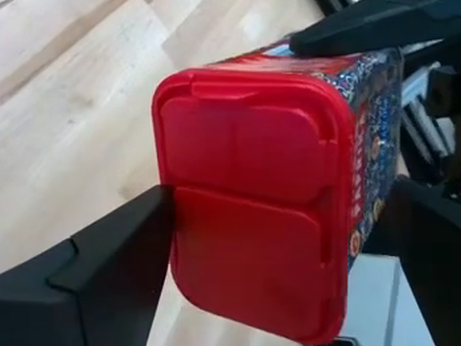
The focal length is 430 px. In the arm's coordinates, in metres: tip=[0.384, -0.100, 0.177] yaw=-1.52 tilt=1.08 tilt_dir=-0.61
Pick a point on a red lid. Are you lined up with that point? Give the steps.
Red lid: at (248, 215)
Spot straight below the gripper: (284, 200)
Gap right in the image ≈ -0.015 m
Gap up in the image ≈ -0.006 m
Image right, in the arm's axes = (cos(yaw), sin(yaw)) = (cos(-1.52), sin(-1.52)) = (0.051, -0.999)
Image up, in the arm's axes = (-sin(yaw), cos(yaw)) = (0.999, 0.051)
Move = gap right × image right + gap up × image up = -0.015 × (0.051, -0.999) + (-0.006) × (0.999, 0.051) = (-0.007, 0.015) m
Target = tip + move = (0.384, -0.100) + (-0.007, 0.015) = (0.377, -0.085) m
Length of the move = √((-0.007)² + 0.015²) = 0.017 m
Lined up (within 0.02 m)? 0.017 < 0.02, so yes
